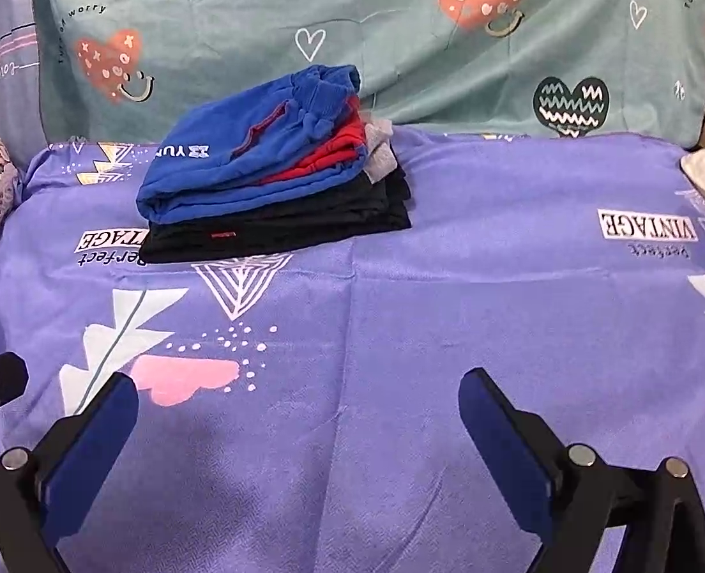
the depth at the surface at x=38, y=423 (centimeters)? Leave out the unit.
21.8
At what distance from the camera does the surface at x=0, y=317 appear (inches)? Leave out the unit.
12.1
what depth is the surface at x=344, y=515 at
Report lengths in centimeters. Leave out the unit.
18.5
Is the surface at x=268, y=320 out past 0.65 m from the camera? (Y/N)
N
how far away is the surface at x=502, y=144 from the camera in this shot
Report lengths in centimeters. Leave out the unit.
45.2
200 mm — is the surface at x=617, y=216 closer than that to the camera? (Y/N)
N
